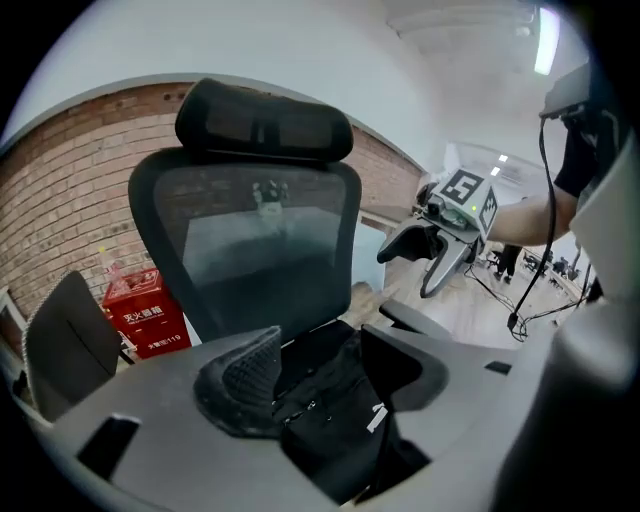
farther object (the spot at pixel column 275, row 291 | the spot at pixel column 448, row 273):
spot at pixel column 275, row 291
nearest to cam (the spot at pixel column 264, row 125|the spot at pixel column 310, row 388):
spot at pixel column 264, row 125
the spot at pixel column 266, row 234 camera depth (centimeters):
31
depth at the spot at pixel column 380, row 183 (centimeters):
150
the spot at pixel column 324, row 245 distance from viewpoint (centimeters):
39
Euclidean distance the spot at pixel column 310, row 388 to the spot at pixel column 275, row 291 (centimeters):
29
